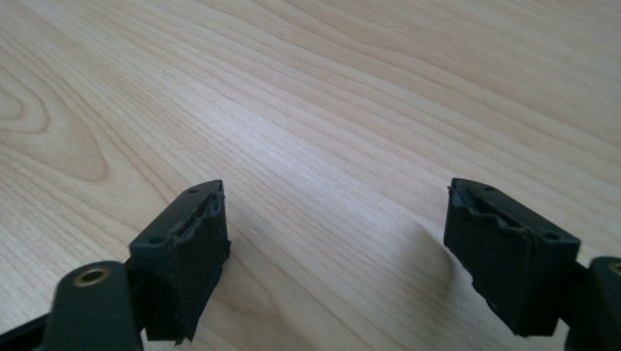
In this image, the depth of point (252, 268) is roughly 103 mm.
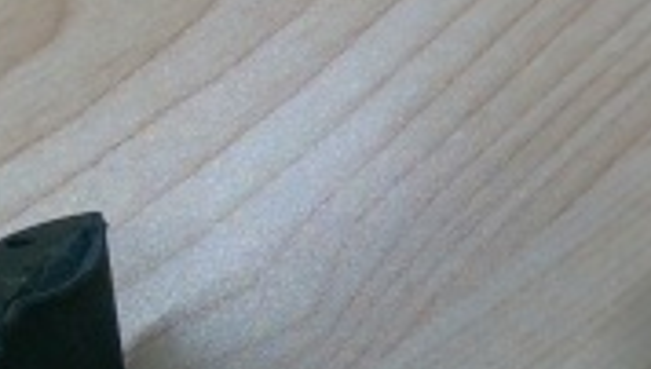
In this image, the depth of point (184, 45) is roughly 127 mm.
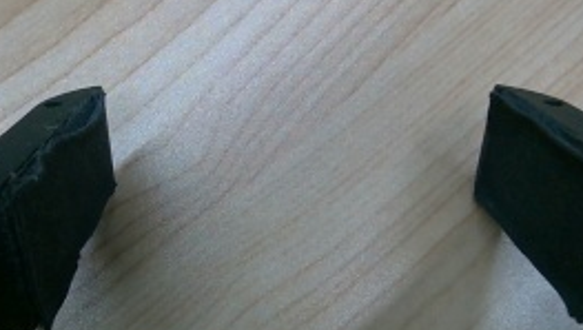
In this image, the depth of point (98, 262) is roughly 94 mm.
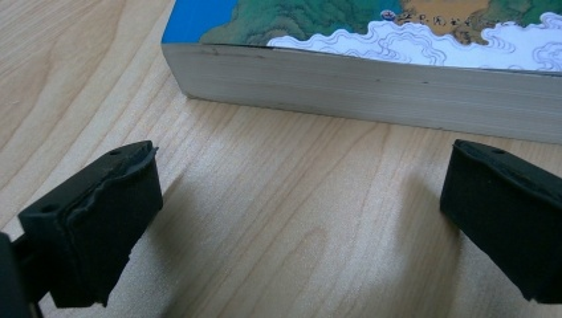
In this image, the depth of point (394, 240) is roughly 91 mm.
